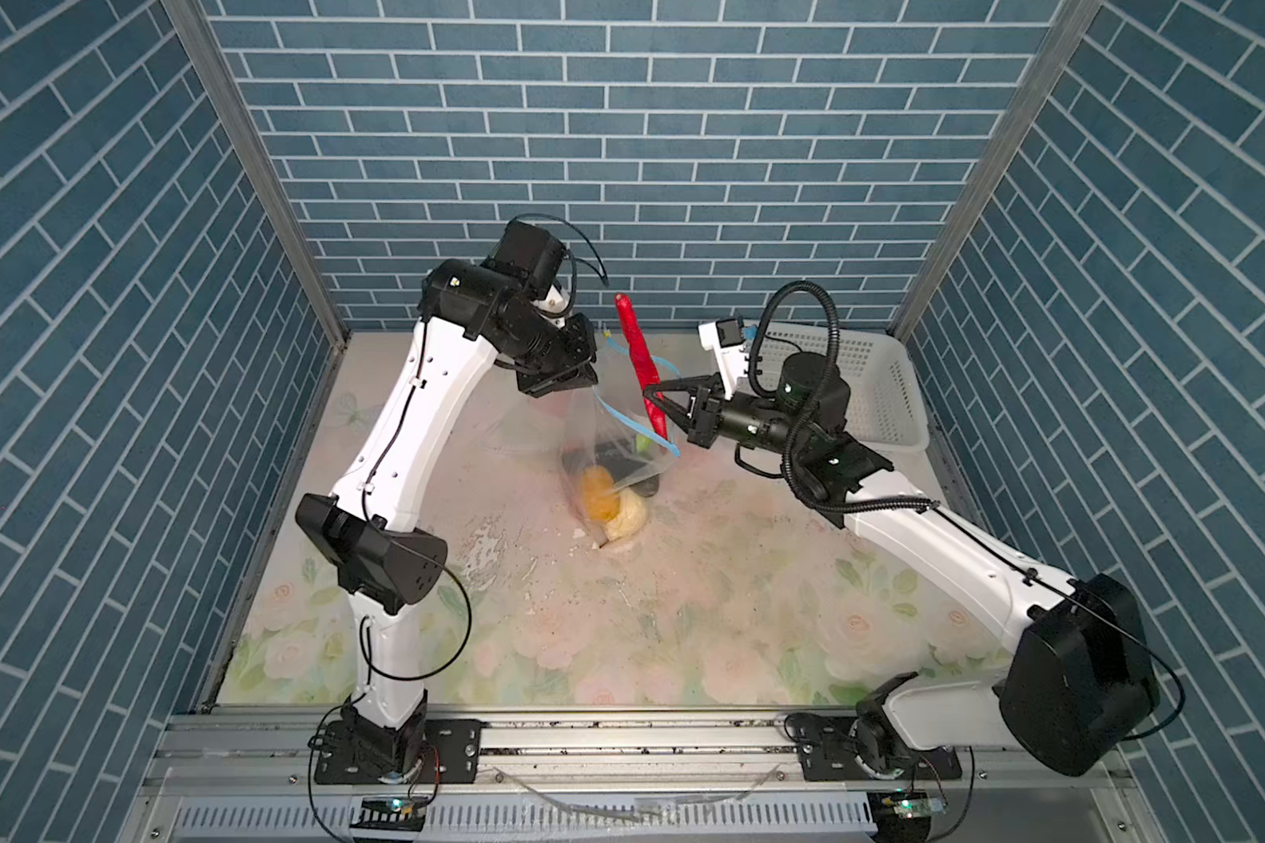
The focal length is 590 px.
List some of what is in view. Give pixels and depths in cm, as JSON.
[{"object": "yellow toy fruit", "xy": [598, 497], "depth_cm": 86.2}, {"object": "cream toy bun", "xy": [630, 514], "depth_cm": 90.2}]
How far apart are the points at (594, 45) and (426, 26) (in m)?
0.23
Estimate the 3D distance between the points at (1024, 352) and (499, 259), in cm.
83.2
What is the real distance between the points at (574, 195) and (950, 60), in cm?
59.6
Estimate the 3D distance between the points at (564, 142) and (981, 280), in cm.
75.2
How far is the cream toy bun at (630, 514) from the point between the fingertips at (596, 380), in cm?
25.8
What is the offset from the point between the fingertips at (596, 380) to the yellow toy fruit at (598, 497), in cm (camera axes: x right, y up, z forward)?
0.3, -17.0, 10.7
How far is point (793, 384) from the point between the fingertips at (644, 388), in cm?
19.6
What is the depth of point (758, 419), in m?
0.67
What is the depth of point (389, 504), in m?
0.47
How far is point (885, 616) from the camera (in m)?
0.88
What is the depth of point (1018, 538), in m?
0.94
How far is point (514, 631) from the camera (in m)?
0.85
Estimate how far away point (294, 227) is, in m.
1.04
